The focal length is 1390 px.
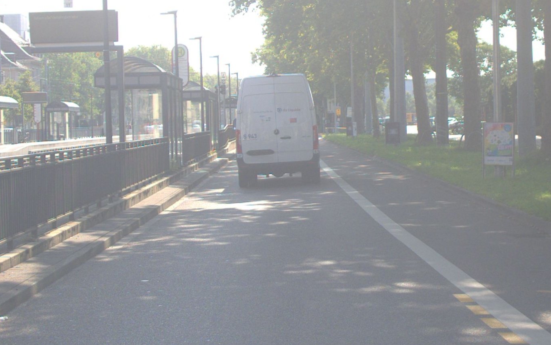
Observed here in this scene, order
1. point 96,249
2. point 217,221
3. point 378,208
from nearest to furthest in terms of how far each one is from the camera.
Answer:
point 96,249
point 217,221
point 378,208

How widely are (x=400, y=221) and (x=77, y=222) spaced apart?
16.3ft

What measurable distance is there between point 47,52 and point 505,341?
17805mm

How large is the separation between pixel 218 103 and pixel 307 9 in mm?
10402

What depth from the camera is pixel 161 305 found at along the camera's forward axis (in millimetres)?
11558

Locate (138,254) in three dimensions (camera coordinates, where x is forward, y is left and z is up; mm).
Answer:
(16354, 1617, -960)

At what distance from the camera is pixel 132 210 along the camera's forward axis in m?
23.2

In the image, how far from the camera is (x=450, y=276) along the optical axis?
535 inches

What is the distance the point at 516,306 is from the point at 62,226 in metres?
7.60

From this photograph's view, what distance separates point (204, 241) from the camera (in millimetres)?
17975

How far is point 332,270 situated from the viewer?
562 inches

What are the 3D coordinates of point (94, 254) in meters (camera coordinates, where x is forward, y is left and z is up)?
(15.47, 2.02, -0.90)

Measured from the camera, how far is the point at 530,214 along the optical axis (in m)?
20.1

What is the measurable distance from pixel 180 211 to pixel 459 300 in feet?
47.2

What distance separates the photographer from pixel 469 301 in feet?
38.6

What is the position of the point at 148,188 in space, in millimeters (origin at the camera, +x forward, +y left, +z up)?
(27201, 2498, -319)

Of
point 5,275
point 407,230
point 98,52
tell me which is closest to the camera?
point 5,275

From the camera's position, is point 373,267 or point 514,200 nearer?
point 373,267

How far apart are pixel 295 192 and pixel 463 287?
55.6 ft

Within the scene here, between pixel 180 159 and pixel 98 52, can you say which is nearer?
pixel 98 52

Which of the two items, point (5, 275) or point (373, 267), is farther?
point (373, 267)

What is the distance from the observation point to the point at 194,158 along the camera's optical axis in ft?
132

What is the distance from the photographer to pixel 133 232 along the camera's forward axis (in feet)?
62.8
